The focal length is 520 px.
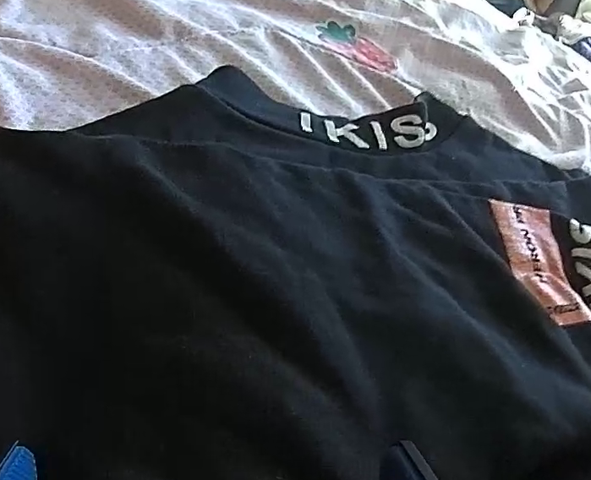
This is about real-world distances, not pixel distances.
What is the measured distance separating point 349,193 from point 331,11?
25.4 cm

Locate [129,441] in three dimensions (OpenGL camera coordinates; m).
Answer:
(-0.038, -0.047, -0.110)

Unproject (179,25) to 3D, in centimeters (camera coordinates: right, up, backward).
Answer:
(-6.7, 13.7, -30.3)

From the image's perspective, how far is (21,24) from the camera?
0.876 feet

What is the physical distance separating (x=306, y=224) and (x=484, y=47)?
45.9 centimetres

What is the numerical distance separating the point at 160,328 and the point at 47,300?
3.3 cm

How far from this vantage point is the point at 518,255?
23.0 centimetres

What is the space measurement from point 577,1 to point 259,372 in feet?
6.503

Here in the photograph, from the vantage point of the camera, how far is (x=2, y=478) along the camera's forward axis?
0.081 m

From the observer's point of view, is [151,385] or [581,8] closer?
[151,385]

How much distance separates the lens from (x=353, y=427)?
0.133 metres

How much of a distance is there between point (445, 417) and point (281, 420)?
0.180ft

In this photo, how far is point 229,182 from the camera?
0.596 ft

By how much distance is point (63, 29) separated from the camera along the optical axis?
0.898 feet

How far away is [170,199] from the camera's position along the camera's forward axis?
16.1cm

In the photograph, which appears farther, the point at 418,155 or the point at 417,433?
the point at 418,155

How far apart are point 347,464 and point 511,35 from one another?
61.5cm

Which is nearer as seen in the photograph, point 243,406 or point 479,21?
point 243,406

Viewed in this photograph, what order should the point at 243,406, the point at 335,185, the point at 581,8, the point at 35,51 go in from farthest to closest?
the point at 581,8
the point at 35,51
the point at 335,185
the point at 243,406

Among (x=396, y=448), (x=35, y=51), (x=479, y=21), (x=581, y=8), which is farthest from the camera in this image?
(x=581, y=8)

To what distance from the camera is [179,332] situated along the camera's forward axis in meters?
0.133

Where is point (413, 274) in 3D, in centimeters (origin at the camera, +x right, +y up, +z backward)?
(4.3, -1.1, -18.5)

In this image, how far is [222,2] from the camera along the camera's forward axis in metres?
0.363
